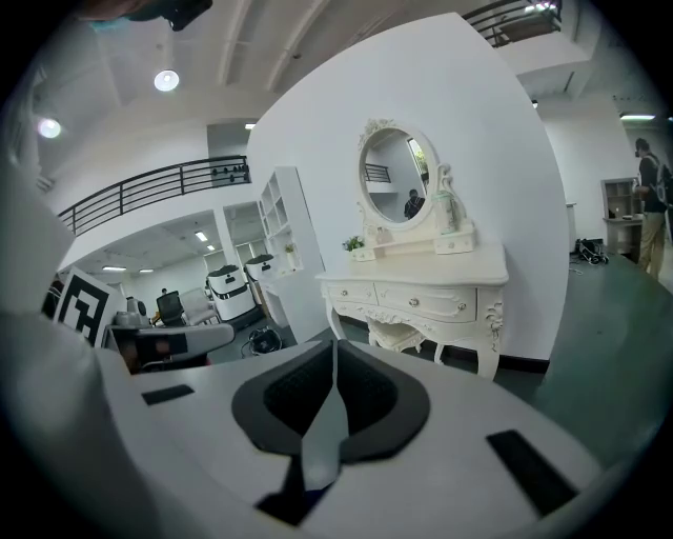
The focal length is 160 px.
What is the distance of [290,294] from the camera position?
5.001 feet

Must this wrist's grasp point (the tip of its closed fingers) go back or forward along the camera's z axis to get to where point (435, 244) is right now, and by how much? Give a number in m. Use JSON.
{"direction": "forward", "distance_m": 0.546}

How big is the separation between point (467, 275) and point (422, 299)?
0.167 meters

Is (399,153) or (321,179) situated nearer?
(399,153)

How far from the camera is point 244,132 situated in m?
3.224

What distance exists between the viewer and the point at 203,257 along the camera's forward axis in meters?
3.632

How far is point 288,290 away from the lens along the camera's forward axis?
1514mm

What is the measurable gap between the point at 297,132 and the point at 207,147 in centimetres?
346.4

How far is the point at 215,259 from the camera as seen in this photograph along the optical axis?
3.801m

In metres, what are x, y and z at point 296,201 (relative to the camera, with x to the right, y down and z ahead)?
(-0.446, -0.680, 1.584)

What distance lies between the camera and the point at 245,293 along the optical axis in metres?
2.448

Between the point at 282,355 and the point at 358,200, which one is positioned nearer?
the point at 282,355

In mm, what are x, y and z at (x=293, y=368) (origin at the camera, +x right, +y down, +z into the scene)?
(-21, 49, 66)

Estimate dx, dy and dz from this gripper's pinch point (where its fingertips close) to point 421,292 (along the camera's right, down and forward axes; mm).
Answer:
(287, 35, 391)

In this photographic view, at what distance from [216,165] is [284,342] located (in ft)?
13.921

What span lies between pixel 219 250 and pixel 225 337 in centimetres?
490.2

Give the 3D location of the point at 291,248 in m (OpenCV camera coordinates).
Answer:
(-0.601, -0.220, 2.006)

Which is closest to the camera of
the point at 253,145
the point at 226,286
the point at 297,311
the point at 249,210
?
the point at 297,311

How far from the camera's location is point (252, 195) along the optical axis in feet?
10.848

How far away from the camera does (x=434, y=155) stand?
1.949 ft

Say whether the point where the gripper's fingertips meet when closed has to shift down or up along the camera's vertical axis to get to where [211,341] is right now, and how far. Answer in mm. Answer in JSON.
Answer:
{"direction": "down", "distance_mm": 22}

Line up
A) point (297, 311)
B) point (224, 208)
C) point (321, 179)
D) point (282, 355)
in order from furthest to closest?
point (224, 208) > point (297, 311) > point (321, 179) > point (282, 355)

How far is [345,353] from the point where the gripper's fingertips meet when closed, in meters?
0.017

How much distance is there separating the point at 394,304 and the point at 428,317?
0.150 m

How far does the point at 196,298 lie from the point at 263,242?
81.63 inches

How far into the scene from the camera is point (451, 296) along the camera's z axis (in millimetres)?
417

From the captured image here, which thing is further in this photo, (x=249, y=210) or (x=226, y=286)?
(x=249, y=210)
